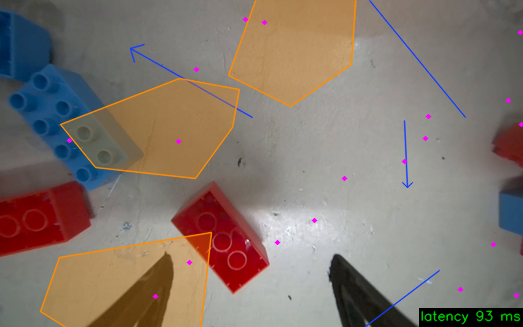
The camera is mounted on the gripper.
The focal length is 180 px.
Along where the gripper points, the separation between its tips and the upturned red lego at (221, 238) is 1.0 inches.
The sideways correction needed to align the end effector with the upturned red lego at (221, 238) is 0.7 inches left.
